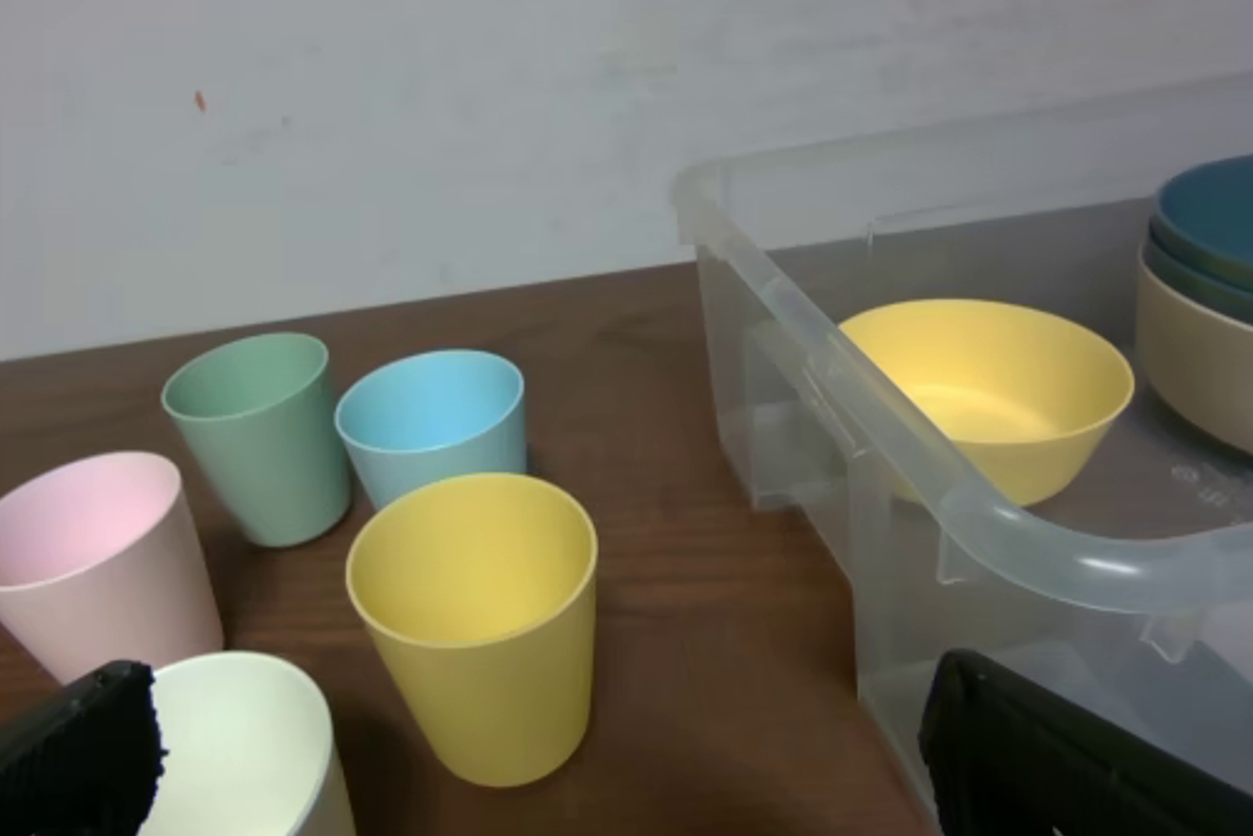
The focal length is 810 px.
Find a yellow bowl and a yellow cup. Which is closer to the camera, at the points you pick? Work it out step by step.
Yellow bowl: at (1004, 372), depth ≈ 36.6 cm
Yellow cup: at (473, 560), depth ≈ 28.5 cm
Depths: 28.5 < 36.6
Closer: yellow cup
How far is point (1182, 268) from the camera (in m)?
0.313
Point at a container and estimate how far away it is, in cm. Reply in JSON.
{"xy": [1125, 587], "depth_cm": 14.1}
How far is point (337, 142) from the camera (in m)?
0.542
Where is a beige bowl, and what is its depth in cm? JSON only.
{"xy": [1229, 372], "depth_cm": 30.5}
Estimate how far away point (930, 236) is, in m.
0.377
